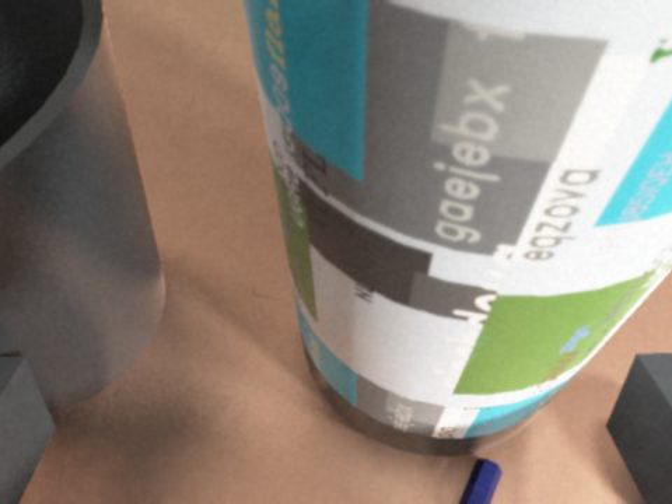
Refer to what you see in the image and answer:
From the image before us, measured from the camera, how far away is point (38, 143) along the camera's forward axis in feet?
0.228

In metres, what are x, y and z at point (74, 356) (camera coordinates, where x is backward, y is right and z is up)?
(-0.109, -0.052, -0.021)

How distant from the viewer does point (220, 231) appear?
0.510ft

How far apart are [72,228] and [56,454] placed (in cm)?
6.6

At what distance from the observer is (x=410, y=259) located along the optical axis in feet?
0.198

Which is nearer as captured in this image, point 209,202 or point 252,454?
point 252,454

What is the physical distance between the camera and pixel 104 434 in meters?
0.124

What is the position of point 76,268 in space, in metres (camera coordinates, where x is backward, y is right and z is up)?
(-0.091, -0.044, -0.003)

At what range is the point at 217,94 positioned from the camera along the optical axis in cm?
18.8

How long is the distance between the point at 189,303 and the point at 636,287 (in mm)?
106

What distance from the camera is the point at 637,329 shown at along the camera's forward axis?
137mm

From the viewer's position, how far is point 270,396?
5.06 inches

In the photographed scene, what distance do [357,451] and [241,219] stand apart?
0.072 metres

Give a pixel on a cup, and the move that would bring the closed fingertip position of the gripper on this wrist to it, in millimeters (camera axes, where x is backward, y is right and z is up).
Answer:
[17, 219], offset (24, -41, 29)

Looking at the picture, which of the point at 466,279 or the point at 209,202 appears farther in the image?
the point at 209,202

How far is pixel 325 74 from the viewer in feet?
0.155
